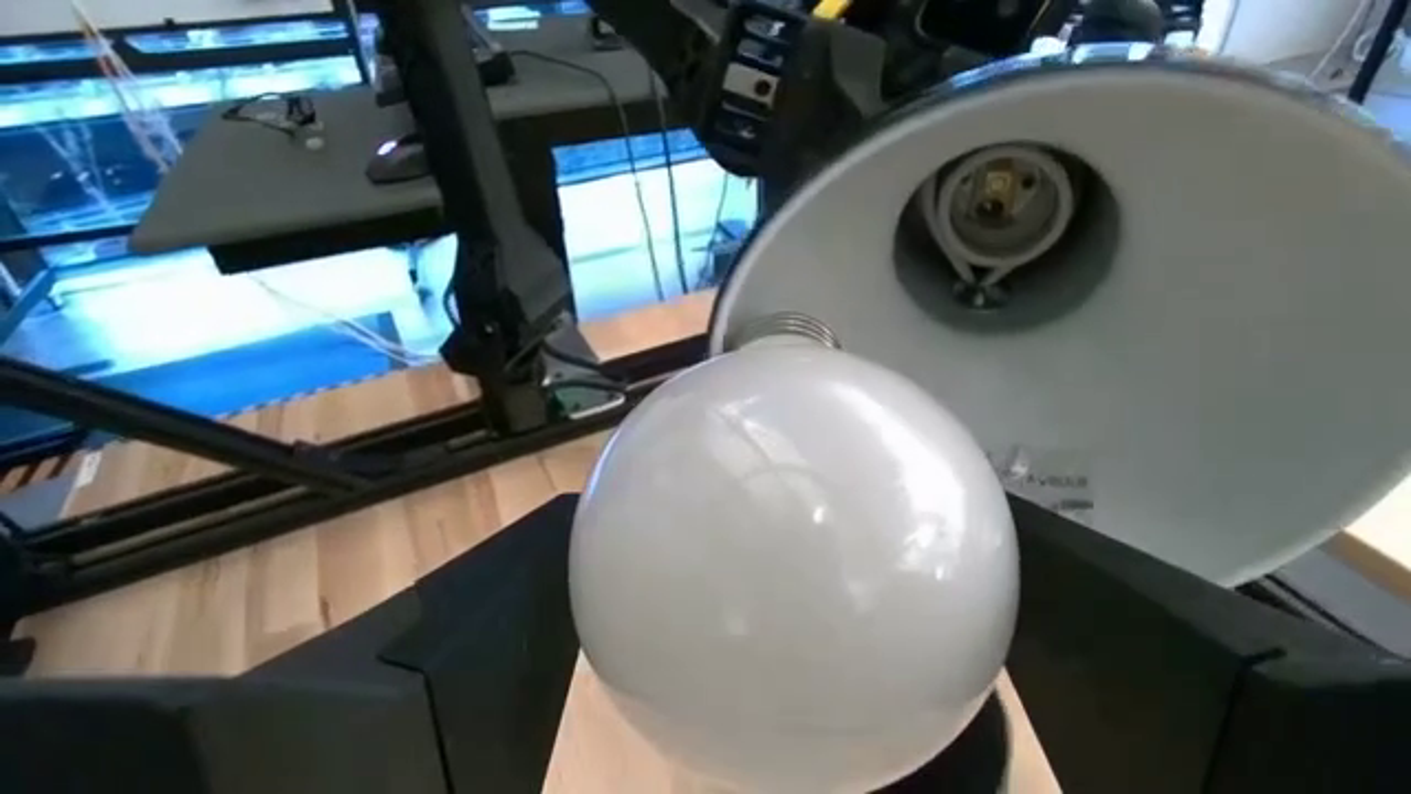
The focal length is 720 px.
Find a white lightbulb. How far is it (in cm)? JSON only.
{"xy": [796, 561], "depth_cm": 7.6}
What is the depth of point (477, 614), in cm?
6.7
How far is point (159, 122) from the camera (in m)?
2.415
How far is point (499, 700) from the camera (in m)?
0.072
